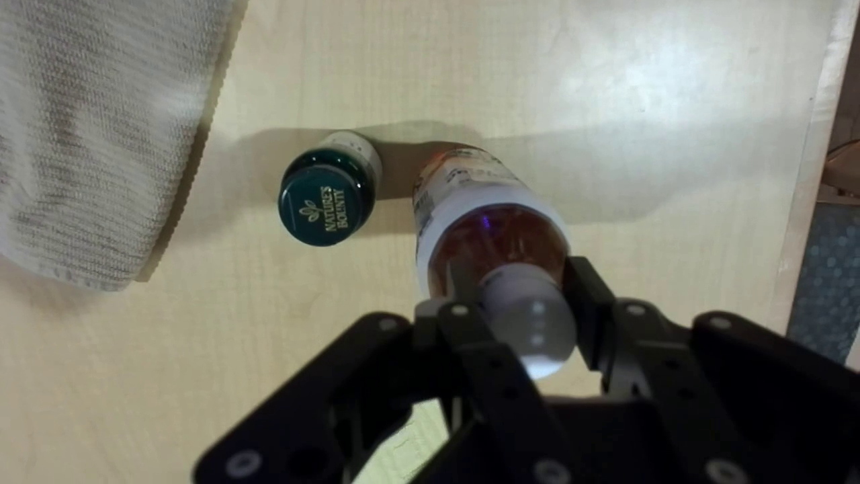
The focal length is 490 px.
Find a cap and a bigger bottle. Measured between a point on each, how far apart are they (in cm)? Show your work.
Cap: at (320, 207), depth ≈ 23.7 cm
Bigger bottle: at (485, 220), depth ≈ 19.2 cm
Gap across the image ≈ 7.5 cm
Depth gap = 23.7 - 19.2 = 4.5 cm
Straight-line distance = sqrt(gap across the image^2 + depth gap^2) = sqrt(7.5^2 + 4.5^2) = 8.7 cm
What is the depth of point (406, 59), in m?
0.32
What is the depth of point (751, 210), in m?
0.36
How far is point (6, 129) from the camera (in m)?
0.30
